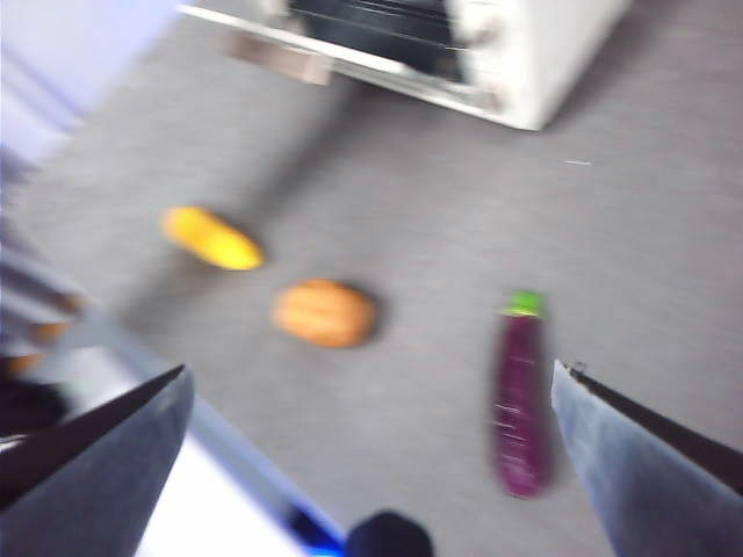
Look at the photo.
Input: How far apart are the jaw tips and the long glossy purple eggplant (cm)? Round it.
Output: Something like 30 cm.
